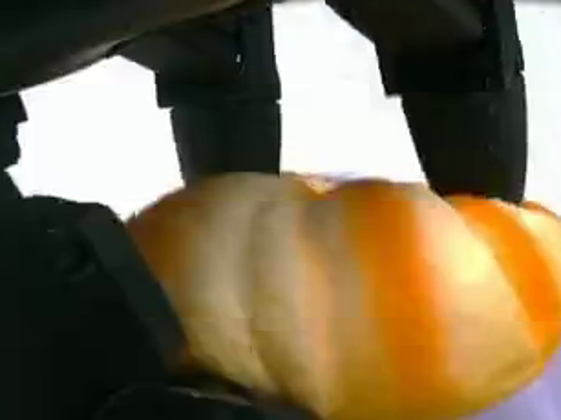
How far is it from the point at column 313, row 66 over to the roll @ column 364, row 296, in millimetres? Reply in plain English.
Answer: Straight-line distance, the point at column 313, row 66 to the roll @ column 364, row 296: 324 millimeters.
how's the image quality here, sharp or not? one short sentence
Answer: The image is blurry and the background is overexposed.
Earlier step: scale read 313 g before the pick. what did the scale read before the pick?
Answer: 313 g
What's the camera's distance to the roll @ column 364, row 296, in millimetres? Use a full sentence.
Answer: The camera depth at the roll @ column 364, row 296 is 105 millimeters.
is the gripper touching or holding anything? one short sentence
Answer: Yes, its dark fingers appear to be on a striped, rounded item that looks like a bread roll.
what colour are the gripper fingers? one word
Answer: Black
Calculate the distance from the point at column 401, row 174 to the point at column 97, row 192. I need it in millimetres. Use a full sentence.
Answer: Between the point at column 401, row 174 and the point at column 97, row 192, the distance is 136 millimeters.
